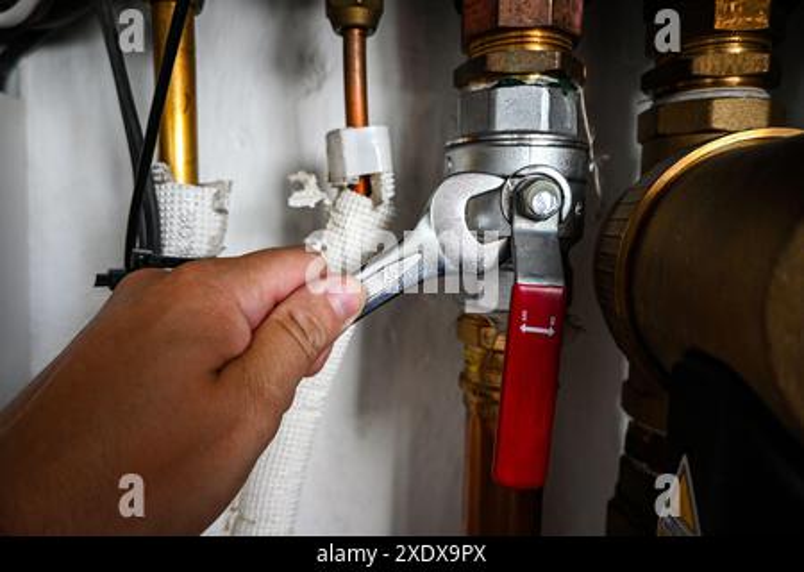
The white insulation wrap at (313,392) nearer to the lens than the red plastic grip?
no
Is the hex nut at (704,117) less than 0.2m away from where the picture was taken?
no
Give the depth of pixel (63,304) relative to the camera. [meters] A rough figure will do.
0.41
How far away from the viewer does pixel (458,211) sit, in meters? A rough figure will do.
0.31
Is pixel (252,277) or pixel (49,465) the nearer one?
pixel (49,465)
Taking depth into account, what's the distance between the hex nut at (704,117) and the white insulation wrap at (313,392), in meters? A rough figure will do.
0.20
